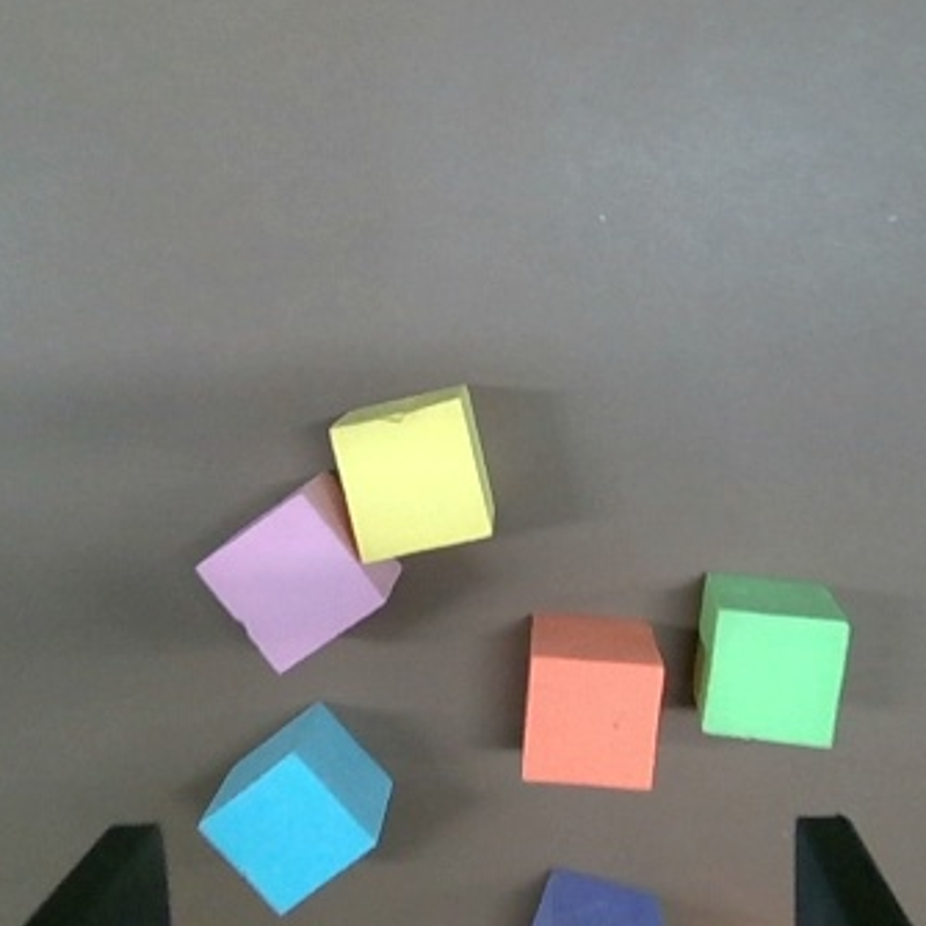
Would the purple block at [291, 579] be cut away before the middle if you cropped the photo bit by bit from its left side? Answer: Yes.
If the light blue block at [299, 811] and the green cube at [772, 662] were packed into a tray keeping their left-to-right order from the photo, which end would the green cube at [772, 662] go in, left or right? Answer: Right.
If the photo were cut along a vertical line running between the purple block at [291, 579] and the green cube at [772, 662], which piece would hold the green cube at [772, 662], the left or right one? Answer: Right.
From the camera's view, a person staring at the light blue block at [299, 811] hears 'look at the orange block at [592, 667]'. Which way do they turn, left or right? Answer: Right.
